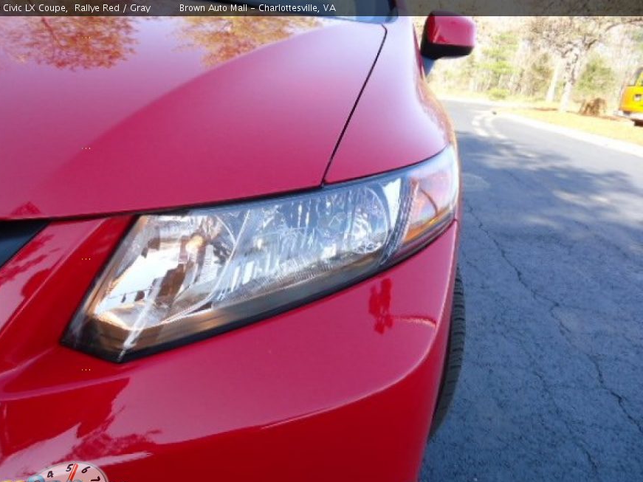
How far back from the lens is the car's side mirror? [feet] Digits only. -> 8.1
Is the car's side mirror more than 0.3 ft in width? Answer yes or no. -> Yes.
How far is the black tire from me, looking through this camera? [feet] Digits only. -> 4.7
